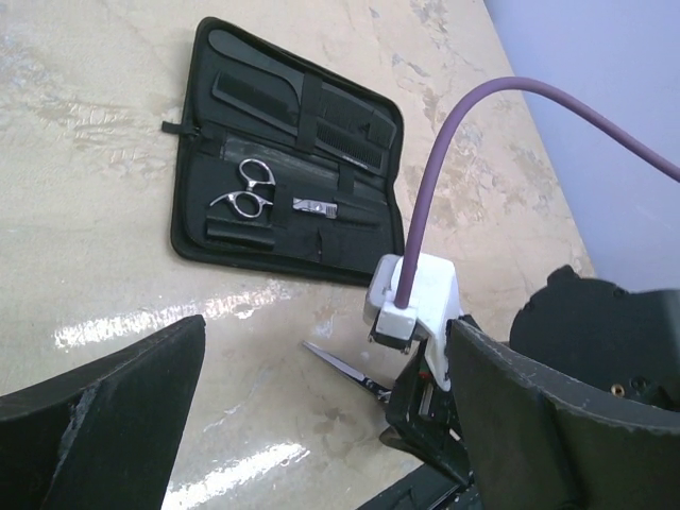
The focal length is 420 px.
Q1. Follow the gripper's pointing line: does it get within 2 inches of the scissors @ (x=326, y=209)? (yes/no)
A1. No.

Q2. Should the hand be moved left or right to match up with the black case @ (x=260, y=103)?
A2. Left.

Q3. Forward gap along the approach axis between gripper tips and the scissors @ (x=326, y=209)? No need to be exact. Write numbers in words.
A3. Eight inches.

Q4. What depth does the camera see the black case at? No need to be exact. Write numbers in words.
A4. Fourteen inches.

